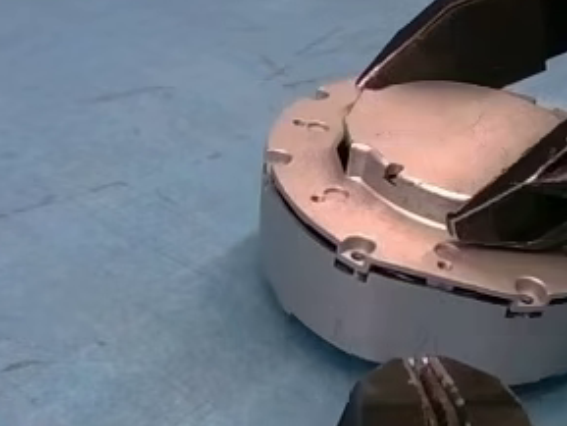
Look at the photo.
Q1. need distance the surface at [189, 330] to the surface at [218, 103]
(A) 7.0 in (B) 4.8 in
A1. (B)

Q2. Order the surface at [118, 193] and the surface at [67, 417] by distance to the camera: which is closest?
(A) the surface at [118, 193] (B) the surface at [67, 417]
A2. (B)

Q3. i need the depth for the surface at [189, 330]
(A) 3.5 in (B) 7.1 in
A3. (B)

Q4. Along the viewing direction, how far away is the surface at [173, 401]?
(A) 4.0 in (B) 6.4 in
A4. (B)

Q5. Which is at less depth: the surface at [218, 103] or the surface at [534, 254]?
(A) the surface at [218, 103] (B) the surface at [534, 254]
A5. (B)

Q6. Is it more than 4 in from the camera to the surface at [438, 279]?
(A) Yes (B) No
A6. (A)

